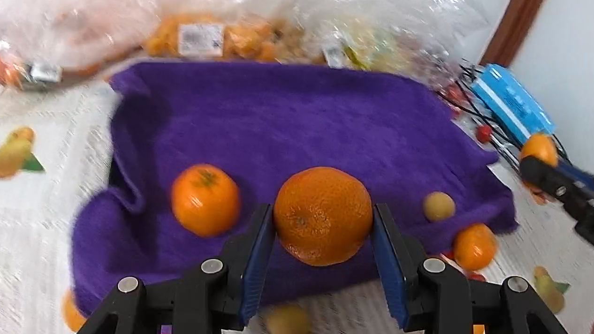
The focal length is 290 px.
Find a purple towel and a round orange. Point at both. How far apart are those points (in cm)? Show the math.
Purple towel: pixel (262, 122), depth: about 26.8 cm
Round orange: pixel (322, 207), depth: about 10.3 cm
Difference in the image plane: about 6.9 cm
Depth difference = 26.8 - 10.3 = 16.5 cm
Straight-line distance = sqrt(difference in the image plane^2 + depth difference^2) = sqrt(6.9^2 + 16.5^2) = 17.9 cm
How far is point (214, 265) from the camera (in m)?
0.075
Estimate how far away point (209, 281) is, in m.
0.068
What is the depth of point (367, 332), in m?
0.156
